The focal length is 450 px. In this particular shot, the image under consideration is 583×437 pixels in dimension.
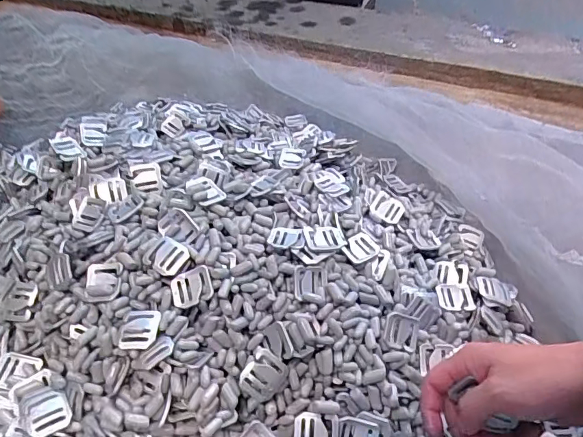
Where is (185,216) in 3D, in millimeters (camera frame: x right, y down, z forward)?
(-96, -2, 409)

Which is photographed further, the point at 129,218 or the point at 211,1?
the point at 211,1

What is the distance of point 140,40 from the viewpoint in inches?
31.41

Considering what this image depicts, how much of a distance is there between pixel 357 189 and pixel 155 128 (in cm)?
26.8

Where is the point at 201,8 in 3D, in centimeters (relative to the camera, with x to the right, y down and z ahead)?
(-23.1, -54.1, 116.8)

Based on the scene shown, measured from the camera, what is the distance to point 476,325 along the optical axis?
43.8cm

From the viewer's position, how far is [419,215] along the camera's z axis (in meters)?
0.534

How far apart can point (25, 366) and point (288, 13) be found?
1010 mm

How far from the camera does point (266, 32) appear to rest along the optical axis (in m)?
1.138

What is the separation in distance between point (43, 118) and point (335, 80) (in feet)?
1.512

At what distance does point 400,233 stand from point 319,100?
0.916ft

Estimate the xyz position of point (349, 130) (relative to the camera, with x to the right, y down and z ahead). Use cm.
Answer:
(8.5, -13.0, 67.1)

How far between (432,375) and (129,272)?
26.2 centimetres

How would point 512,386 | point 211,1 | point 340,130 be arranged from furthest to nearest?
1. point 211,1
2. point 340,130
3. point 512,386

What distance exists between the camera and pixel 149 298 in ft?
1.243

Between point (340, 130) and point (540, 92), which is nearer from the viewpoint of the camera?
point (340, 130)

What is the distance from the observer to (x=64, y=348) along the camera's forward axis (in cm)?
38.2

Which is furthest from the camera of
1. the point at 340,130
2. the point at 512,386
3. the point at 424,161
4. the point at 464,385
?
the point at 340,130

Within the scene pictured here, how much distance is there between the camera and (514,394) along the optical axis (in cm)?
29.2

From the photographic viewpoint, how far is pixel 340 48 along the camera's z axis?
42.85 inches

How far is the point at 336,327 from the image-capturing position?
0.380m

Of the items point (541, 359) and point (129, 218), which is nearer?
point (541, 359)

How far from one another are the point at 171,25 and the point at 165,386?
3.550 ft
